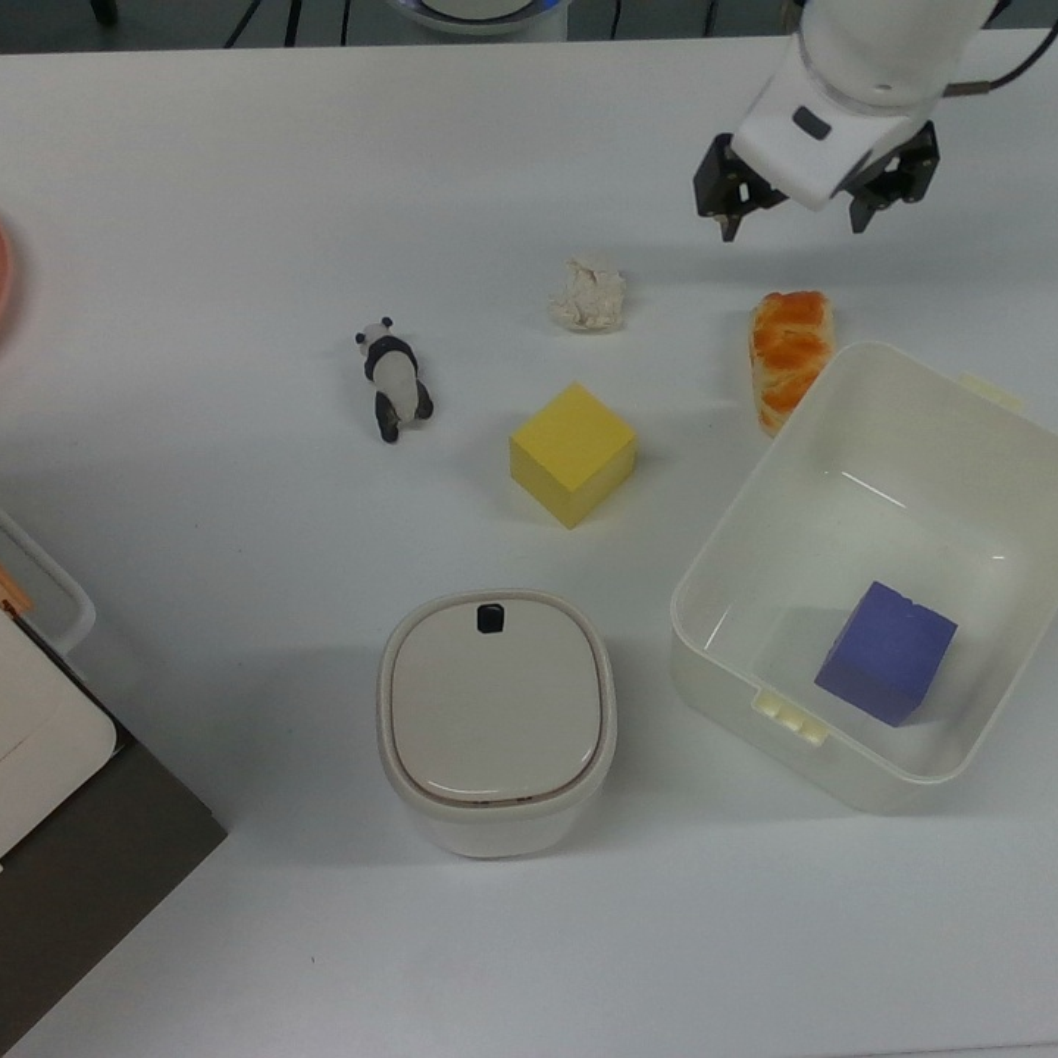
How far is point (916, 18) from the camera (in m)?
0.629
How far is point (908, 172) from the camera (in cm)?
84.7
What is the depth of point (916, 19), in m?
0.630
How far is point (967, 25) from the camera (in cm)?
64.0
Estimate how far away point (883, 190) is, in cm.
86.7
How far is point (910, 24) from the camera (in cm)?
63.4
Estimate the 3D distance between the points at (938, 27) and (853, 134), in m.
0.083
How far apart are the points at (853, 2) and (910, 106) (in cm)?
8.1
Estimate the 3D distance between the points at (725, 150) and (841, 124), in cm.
12.0
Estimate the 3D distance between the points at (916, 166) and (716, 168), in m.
0.128
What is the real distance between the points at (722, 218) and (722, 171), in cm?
7.1
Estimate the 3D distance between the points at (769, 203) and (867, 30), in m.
0.205
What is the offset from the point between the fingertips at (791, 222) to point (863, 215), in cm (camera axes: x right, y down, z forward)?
4.6, 0.0, -2.0
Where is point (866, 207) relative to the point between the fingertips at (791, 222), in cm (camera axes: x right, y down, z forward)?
4.7, -0.4, -2.5
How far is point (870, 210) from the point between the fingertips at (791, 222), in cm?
5.8
